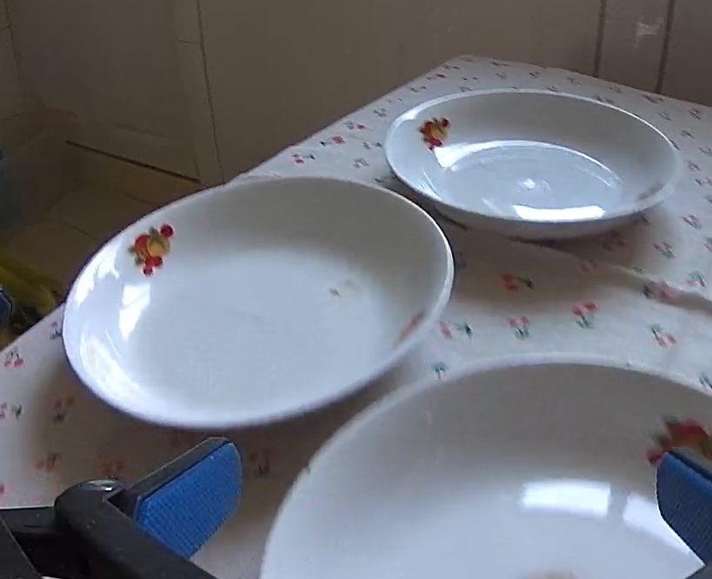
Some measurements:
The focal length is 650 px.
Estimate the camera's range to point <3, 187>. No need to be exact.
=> That's 1464 millimeters.
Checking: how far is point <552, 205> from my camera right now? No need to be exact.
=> The depth is 381 millimeters.
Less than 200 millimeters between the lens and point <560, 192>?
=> No
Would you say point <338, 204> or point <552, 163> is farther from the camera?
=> Point <552, 163>.
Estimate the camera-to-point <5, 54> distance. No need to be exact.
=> I'd estimate 1604 millimeters.
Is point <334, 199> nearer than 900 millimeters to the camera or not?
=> Yes
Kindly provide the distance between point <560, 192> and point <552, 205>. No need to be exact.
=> Estimated: 19 millimeters.
